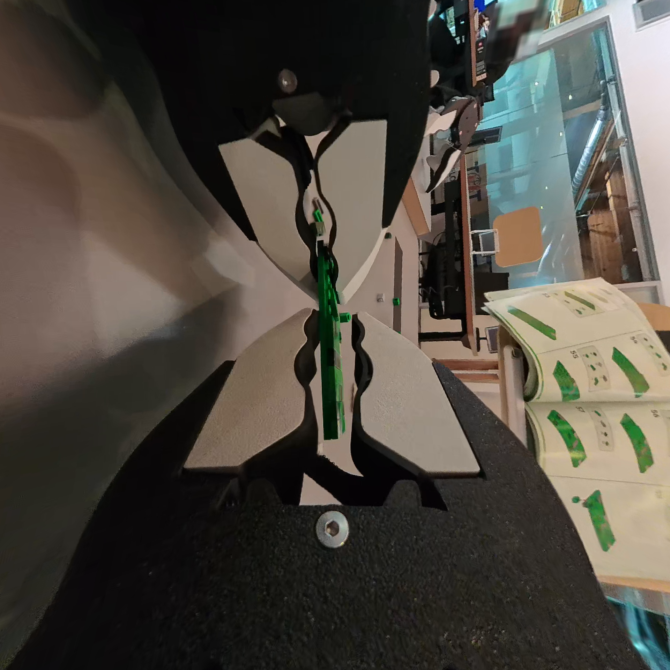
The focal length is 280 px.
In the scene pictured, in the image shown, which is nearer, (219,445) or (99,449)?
(219,445)

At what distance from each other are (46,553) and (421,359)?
0.14 m

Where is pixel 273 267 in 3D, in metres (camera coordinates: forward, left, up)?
(0.198, 0.044, 0.047)

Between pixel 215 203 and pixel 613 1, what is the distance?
6562 mm

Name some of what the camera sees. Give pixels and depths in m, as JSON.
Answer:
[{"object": "green lego plate", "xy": [332, 366], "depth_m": 0.127}]

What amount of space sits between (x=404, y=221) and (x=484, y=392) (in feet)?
11.32

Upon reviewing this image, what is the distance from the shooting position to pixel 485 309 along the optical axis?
392 millimetres

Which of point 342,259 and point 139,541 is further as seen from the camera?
point 342,259

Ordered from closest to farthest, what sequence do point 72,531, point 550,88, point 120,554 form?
point 120,554 < point 72,531 < point 550,88

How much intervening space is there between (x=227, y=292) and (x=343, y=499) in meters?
0.13

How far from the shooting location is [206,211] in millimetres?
151

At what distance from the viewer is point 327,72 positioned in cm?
8.8

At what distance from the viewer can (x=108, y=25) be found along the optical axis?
114mm

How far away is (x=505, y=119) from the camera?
4141 millimetres

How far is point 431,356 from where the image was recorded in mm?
3871

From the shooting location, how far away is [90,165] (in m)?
0.11

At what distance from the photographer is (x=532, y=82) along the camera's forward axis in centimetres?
404.3

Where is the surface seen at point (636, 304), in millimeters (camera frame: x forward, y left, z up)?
(383, -411, 42)
